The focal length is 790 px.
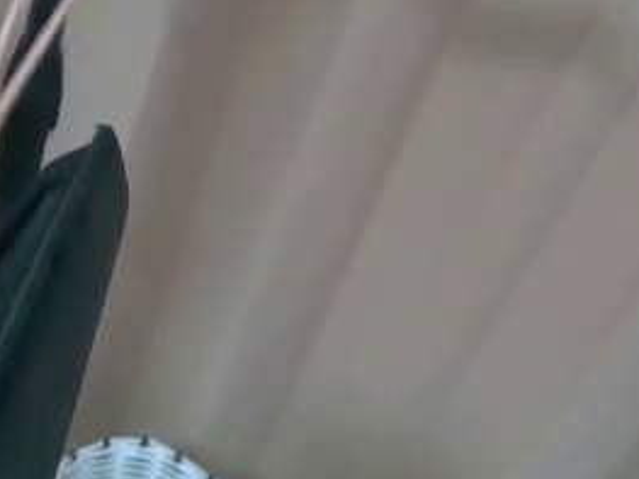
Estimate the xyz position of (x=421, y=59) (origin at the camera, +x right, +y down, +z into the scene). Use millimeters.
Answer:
(87, -154, 665)

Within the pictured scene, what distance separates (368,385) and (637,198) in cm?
36.6

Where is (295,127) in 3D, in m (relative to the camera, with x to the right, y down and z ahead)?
(-0.021, -0.100, 0.705)

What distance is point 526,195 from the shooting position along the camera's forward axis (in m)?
0.76

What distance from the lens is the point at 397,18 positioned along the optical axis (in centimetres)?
64.2

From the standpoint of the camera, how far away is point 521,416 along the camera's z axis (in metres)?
0.96

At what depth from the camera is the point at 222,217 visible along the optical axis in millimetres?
765

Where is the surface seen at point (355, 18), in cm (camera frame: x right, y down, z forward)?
(3.0, -18.2, 64.2)

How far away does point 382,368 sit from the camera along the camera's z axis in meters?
0.90

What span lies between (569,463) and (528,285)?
328 millimetres

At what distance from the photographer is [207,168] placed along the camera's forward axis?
0.73 meters

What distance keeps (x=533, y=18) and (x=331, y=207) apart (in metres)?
0.26

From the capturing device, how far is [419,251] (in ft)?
2.61

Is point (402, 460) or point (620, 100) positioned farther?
point (402, 460)

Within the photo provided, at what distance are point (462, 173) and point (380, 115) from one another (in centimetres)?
10.2

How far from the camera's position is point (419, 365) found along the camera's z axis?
90.4 cm

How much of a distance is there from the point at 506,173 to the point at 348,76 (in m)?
0.18

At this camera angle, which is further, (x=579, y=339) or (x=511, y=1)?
(x=579, y=339)

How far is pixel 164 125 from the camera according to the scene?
69.9 cm

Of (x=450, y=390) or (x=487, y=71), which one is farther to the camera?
(x=450, y=390)

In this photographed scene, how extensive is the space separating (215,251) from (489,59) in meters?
0.32
